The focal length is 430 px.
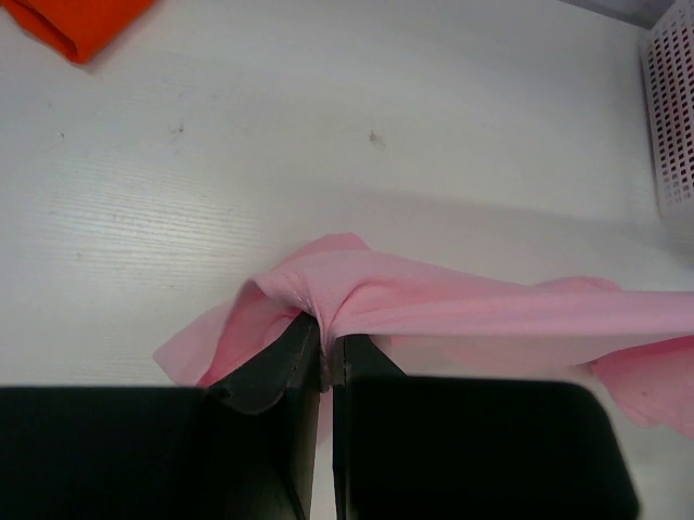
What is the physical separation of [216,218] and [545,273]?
0.366 meters

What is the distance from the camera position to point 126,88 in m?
0.377

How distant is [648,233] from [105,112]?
642mm

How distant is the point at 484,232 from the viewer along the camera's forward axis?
46.8 centimetres

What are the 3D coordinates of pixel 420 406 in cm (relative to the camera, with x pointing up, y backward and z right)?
(-1.1, -3.3, 0.6)

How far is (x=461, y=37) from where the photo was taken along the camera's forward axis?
20.02 inches

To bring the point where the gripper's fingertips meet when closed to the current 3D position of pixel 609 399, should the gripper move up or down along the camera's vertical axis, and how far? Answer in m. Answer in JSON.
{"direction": "down", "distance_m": 0.128}

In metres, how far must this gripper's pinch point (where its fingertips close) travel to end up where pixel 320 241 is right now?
0.262

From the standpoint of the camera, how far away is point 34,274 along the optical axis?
33.0 cm

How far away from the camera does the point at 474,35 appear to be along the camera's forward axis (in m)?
0.516

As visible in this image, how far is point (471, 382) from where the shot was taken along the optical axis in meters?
0.035

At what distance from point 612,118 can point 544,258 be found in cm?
24.3

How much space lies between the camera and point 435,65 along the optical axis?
48.8 centimetres

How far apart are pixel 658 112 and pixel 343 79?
0.435 meters

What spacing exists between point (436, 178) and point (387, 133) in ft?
0.234

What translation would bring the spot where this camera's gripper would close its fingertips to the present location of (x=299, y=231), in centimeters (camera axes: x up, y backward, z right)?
(5.0, -25.4, -3.5)

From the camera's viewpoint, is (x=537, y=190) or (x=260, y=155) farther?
(x=537, y=190)

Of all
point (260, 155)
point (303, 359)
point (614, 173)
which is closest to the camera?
point (303, 359)

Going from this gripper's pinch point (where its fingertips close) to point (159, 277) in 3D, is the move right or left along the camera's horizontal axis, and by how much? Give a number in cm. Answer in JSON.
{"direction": "left", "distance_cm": 14.9}

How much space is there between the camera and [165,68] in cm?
39.1

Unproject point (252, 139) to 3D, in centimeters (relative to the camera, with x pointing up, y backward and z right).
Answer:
(12.2, -40.5, -8.6)

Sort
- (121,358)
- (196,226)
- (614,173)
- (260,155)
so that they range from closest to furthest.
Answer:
(121,358)
(196,226)
(260,155)
(614,173)

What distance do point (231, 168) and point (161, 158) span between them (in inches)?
2.42

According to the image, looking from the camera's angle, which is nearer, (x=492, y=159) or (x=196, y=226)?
(x=196, y=226)

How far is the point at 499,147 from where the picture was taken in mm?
496

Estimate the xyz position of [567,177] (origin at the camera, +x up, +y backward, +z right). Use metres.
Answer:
(0.111, -0.521, 0.279)
